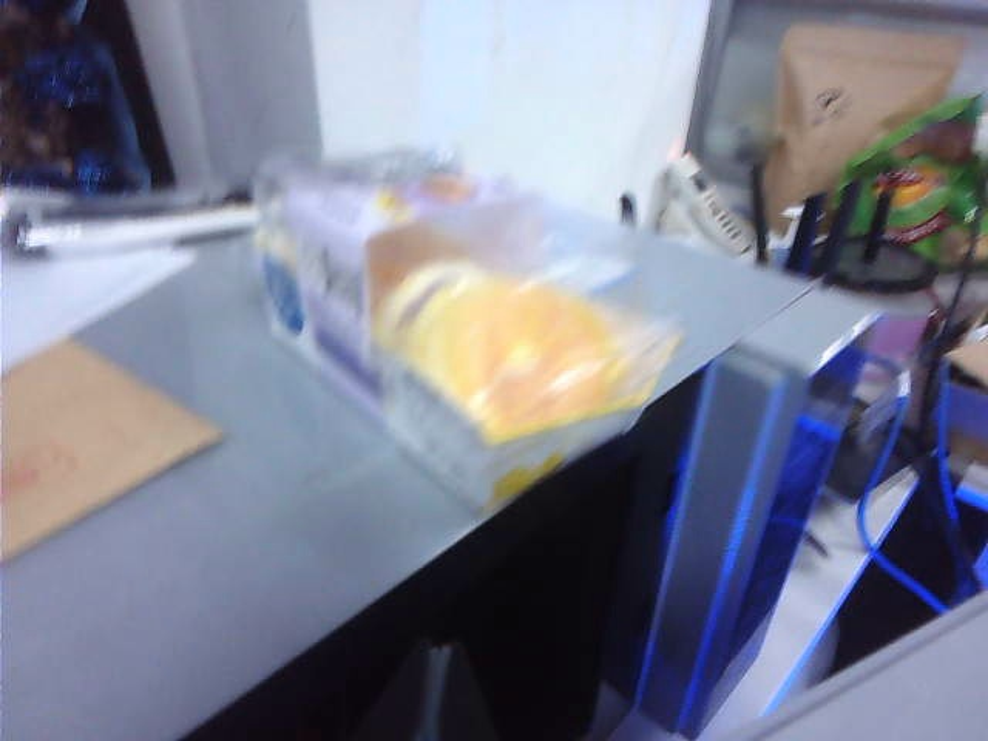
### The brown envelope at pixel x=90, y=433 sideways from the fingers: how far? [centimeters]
left 11.0 cm

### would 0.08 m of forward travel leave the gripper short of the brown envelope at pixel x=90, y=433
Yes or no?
yes

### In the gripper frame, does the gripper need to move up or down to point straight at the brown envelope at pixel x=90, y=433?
down

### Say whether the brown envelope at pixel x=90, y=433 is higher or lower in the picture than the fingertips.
higher

